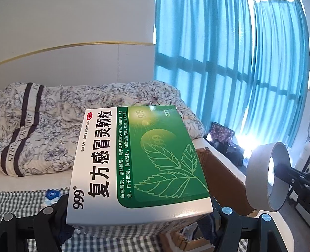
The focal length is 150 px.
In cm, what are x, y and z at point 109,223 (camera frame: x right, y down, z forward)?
(-1.9, 4.4, 5.6)

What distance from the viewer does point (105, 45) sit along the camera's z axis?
3.655 feet

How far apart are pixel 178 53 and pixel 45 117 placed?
4.381 feet

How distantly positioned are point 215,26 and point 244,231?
78.66 inches

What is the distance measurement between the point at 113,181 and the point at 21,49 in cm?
151.6

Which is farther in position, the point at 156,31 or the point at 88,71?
the point at 156,31

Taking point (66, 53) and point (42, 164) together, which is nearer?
point (42, 164)

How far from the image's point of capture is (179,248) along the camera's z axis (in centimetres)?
21.3

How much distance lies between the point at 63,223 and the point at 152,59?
1420mm

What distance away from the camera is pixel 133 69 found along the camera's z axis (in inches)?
50.75

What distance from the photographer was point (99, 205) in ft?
0.200

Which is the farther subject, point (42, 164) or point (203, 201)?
point (42, 164)

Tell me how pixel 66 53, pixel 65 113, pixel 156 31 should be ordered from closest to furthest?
pixel 65 113 < pixel 66 53 < pixel 156 31

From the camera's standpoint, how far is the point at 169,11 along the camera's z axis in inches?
47.47

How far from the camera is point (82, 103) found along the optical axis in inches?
32.38

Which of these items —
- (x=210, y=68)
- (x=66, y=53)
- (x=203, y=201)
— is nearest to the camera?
(x=203, y=201)

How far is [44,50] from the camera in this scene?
91.3cm

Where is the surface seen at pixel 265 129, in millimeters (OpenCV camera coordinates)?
(1663, 7, 1817)

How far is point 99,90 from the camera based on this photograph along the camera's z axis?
89.1 cm

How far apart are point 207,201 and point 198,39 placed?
174.4 cm

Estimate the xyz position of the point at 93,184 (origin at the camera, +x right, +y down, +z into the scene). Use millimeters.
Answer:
(-31, 30, 68)

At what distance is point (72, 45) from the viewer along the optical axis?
39.46 inches

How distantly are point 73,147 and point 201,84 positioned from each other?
153.0cm
